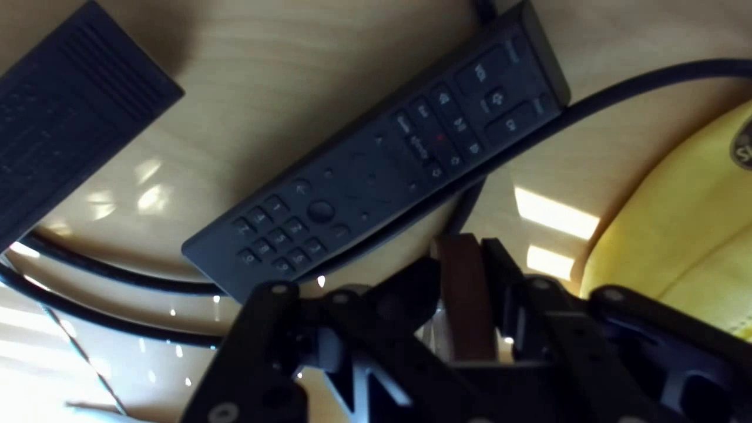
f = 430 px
What gripper opening do I need for the black plastic remote control @ (492, 91)? Reply in plain English.
The width of the black plastic remote control @ (492, 91) is 1.7 inches.
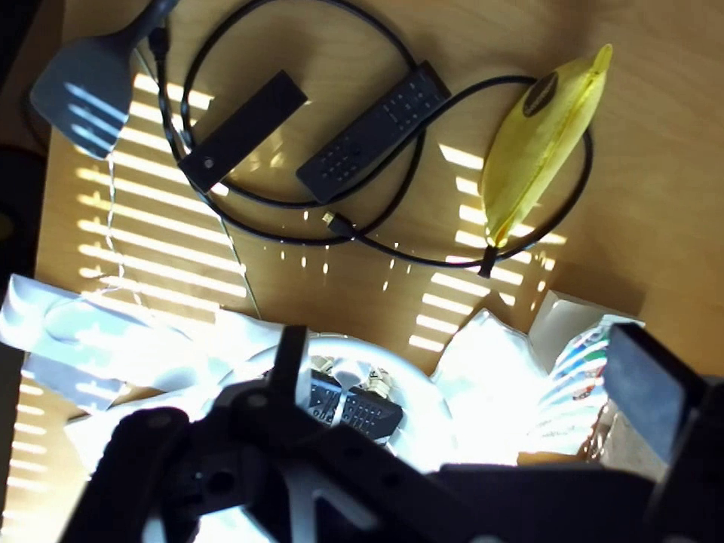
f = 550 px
What gripper opening do I need for the black remote control @ (338, 167)? Reply in plain English.
The width of the black remote control @ (338, 167) is 1.9 inches.
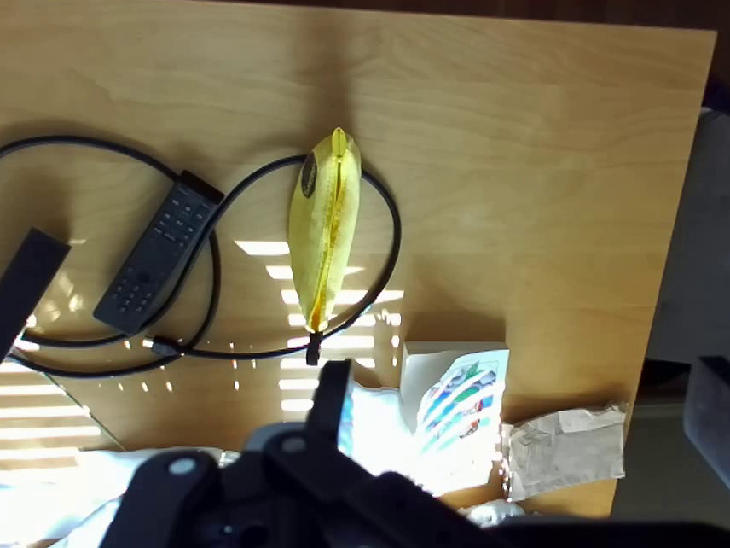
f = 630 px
What gripper opening do I need for the remote @ (165, 244)? Reply in plain English.
The width of the remote @ (165, 244) is 1.7 inches.
